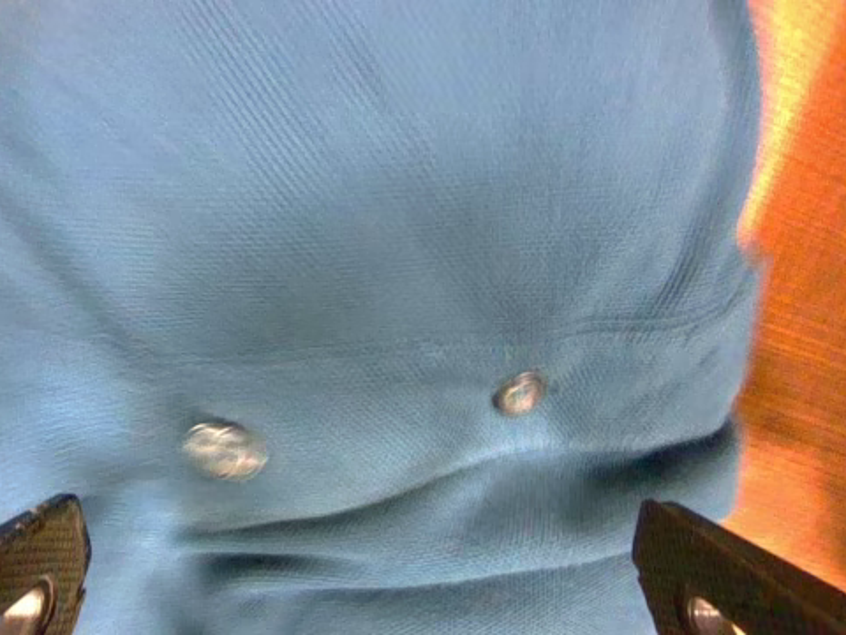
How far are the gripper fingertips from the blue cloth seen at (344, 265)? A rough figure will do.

About 8 centimetres.

